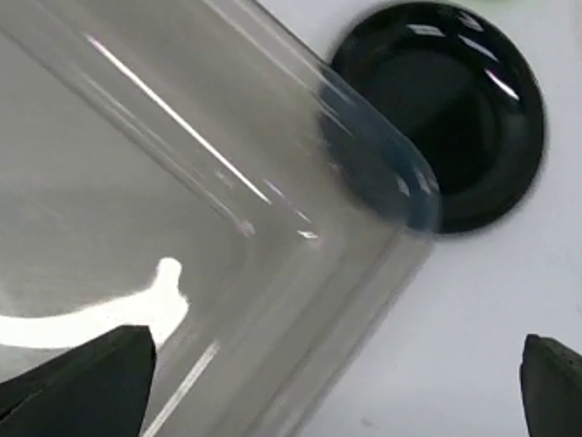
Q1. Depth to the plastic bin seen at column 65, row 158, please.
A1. 38.4 cm

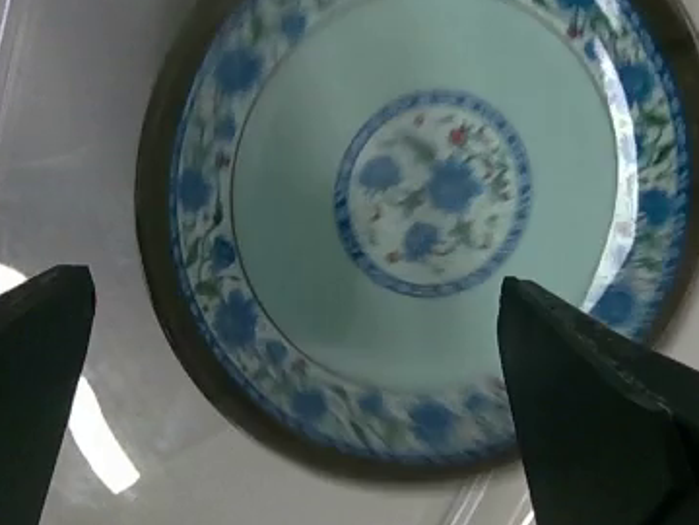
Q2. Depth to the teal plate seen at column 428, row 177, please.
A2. 19.8 cm

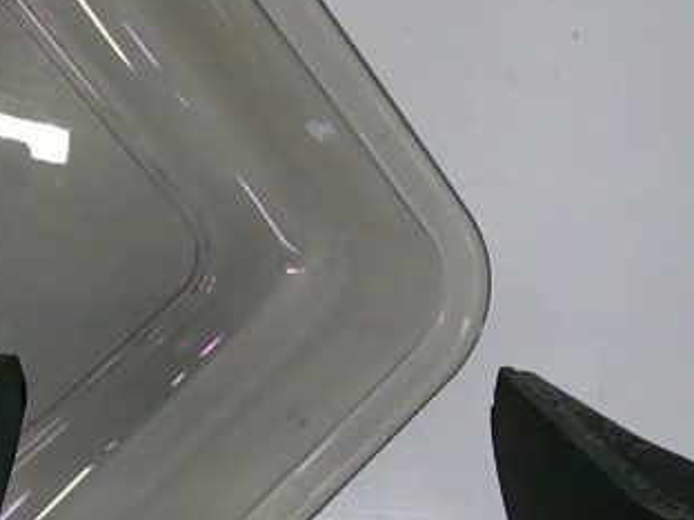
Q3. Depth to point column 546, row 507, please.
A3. 11.9 cm

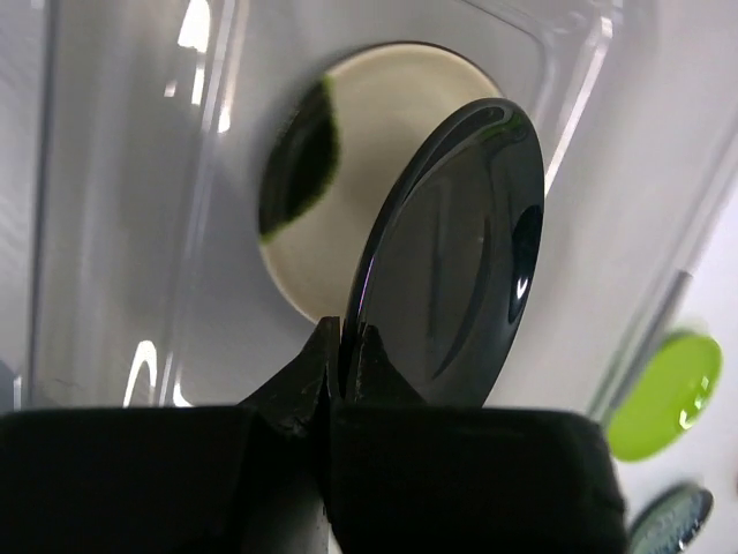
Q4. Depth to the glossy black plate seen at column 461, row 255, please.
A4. 18.4 cm

